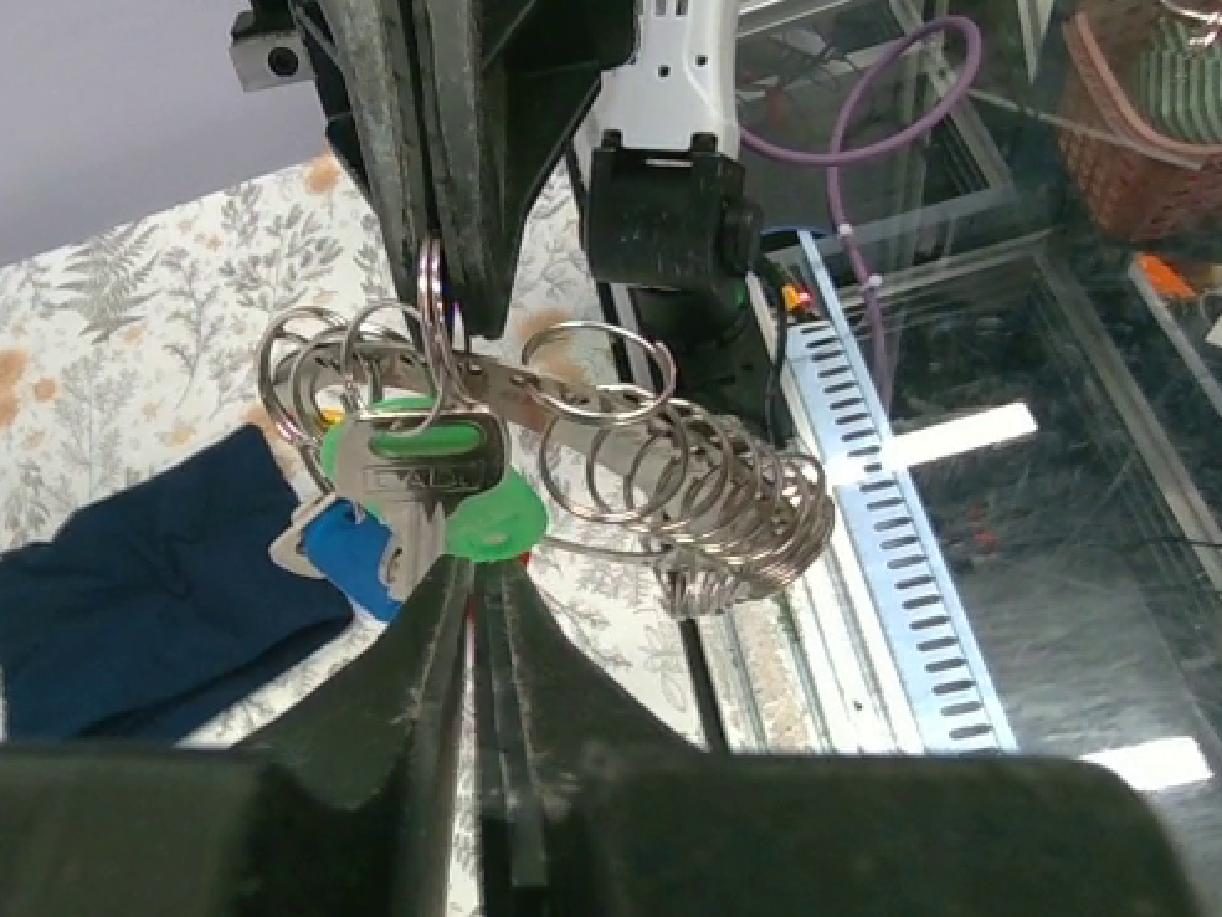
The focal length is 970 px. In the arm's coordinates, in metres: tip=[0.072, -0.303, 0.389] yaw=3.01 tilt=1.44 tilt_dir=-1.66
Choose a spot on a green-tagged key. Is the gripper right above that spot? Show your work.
Green-tagged key: pixel (500, 520)
Spot straight below the gripper: (462, 578)
Error right in the picture ≈ 0.006 m
Error up in the picture ≈ 0.010 m
Picture right, in the arm's axes = (cos(yaw), sin(yaw)) = (cos(3.01), sin(3.01)) = (-0.991, 0.131)
Picture up, in the arm's axes = (-sin(yaw), cos(yaw)) = (-0.131, -0.991)
Move = error right × picture right + error up × picture up = 0.006 × (-0.991, 0.131) + 0.010 × (-0.131, -0.991) = (-0.007, -0.009) m
New position = tip + move = (0.072, -0.303) + (-0.007, -0.009) = (0.065, -0.312) m
Length of the move = √((-0.007)² + (-0.009)²) = 0.011 m
Lined up (within 0.02 m)? 0.011 < 0.02, so yes
